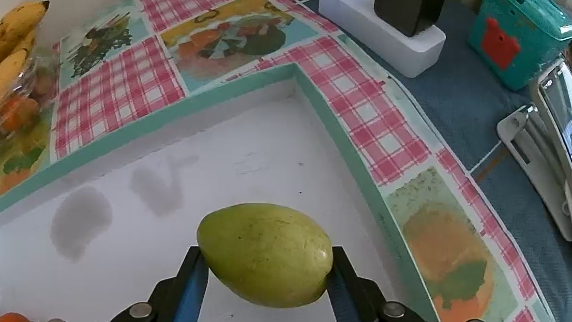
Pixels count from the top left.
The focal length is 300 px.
<question>A scanner reads this picture one horizontal line at a time, beginning with the bottom line. Which of the green fruit located at (268, 252) or the white charger located at (346, 1) does it reach first?</question>
<answer>the green fruit</answer>
<question>In a Cartesian frame with y pointing up over the image, would subtracting the y of the green fruit located at (268, 252) from the y of the white charger located at (346, 1) give a positive or negative number?</question>
<answer>positive</answer>
